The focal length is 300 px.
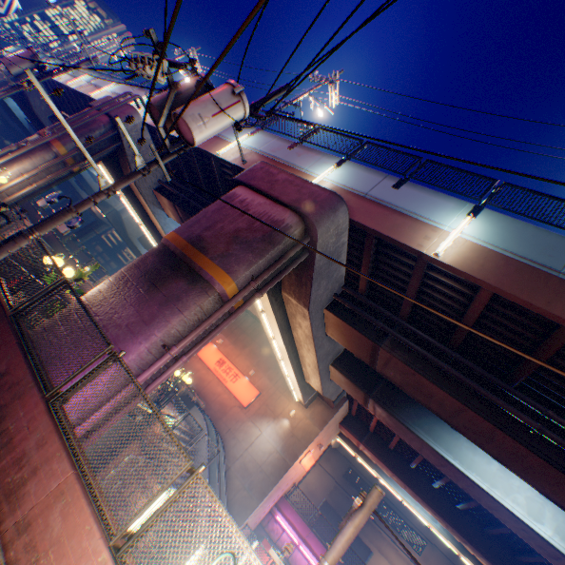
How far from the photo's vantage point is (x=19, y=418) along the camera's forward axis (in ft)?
15.4

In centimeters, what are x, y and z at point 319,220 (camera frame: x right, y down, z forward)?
(106, -181, 889)

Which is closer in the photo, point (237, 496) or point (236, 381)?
point (237, 496)

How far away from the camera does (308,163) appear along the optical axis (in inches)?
473

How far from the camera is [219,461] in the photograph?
19003mm

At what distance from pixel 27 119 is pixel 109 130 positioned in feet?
158

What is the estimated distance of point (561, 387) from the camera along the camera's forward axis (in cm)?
811

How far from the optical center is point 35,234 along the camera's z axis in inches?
250

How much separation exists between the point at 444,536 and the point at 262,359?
19747mm

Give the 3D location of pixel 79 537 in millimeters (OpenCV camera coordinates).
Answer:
(-2430, 3053, 3590)

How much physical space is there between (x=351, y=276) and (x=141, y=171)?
815cm

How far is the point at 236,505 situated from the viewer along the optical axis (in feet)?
63.0

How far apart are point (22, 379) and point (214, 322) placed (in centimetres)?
425

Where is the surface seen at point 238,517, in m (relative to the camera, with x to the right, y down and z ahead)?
(-2.78, 14.76, 18.80)

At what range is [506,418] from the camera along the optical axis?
8.60m

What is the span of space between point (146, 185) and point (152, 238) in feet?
16.4

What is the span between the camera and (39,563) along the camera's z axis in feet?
11.5

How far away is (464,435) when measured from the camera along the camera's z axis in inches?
401

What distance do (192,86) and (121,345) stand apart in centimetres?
655

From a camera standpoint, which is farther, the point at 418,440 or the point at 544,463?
the point at 418,440

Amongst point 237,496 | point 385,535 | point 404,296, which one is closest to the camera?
point 404,296

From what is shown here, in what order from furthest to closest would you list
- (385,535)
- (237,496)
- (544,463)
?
(385,535), (237,496), (544,463)

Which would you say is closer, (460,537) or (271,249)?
(271,249)
